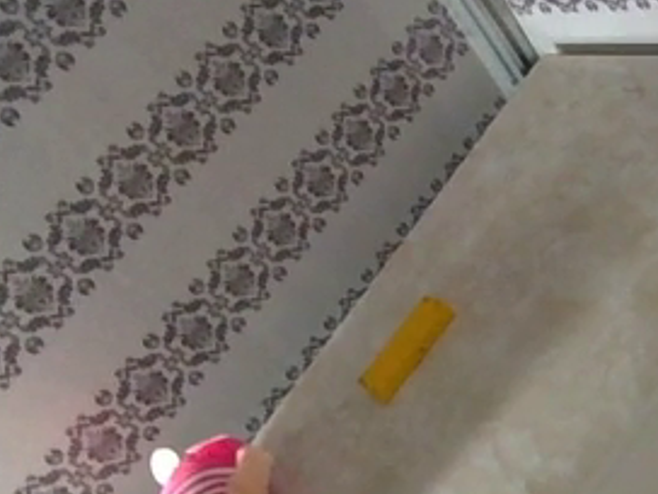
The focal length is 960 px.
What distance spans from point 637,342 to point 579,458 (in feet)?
0.299

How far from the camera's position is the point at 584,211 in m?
0.743

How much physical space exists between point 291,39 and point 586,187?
293 millimetres

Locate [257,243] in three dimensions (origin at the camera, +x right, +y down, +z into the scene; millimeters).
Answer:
(-62, -4, 868)

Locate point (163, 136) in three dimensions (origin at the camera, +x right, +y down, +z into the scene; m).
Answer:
(-0.134, -0.091, 0.803)

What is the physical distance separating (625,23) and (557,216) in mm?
213

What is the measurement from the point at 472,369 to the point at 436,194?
22.9cm

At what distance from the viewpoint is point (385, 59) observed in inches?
35.80

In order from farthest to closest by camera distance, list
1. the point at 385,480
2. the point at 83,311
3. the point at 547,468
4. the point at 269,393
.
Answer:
the point at 269,393 > the point at 83,311 > the point at 385,480 > the point at 547,468

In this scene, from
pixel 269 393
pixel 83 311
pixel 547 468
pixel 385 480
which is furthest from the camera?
pixel 269 393

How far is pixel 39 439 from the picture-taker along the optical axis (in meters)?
0.788

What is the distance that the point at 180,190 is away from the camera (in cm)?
81.9

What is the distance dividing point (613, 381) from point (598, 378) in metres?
0.012

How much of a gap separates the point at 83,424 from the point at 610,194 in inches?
18.37

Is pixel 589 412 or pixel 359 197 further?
pixel 359 197

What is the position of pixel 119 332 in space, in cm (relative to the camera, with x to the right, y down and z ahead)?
(-17.0, 7.1, 81.0)

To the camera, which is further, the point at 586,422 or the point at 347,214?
the point at 347,214

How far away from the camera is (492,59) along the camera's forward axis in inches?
38.31

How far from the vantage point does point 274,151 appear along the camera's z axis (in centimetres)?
86.2

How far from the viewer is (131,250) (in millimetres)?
804

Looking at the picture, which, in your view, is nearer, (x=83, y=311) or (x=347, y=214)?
(x=83, y=311)

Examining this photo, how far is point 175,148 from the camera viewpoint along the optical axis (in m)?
0.810

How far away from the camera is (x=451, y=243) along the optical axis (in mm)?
824
